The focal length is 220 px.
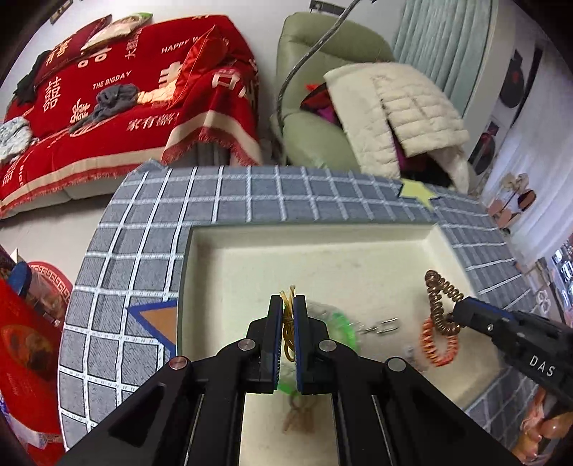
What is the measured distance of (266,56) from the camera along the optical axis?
3.302ft

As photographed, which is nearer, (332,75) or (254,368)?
(254,368)

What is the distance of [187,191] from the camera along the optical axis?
25.5 centimetres

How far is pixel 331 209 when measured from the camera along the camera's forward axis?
0.893 ft

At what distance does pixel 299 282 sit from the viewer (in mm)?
198

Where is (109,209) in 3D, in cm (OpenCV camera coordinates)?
(-23.0, -4.6, 21.2)

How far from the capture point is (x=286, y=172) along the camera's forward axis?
0.304 metres

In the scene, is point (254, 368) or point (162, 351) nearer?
point (254, 368)

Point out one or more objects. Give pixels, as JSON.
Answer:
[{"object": "thin yellow-gold band", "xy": [286, 322]}]

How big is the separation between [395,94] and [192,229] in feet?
2.087

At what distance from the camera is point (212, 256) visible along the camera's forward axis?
0.199 m

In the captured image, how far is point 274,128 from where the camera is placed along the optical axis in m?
0.702

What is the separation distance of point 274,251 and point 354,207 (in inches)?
5.27

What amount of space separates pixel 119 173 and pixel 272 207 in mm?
837

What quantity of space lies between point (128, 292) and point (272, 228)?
0.494ft

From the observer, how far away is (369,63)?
574 millimetres

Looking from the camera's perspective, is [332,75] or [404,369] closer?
[404,369]

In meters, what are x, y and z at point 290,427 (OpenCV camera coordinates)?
(0.001, 0.129, 0.118)
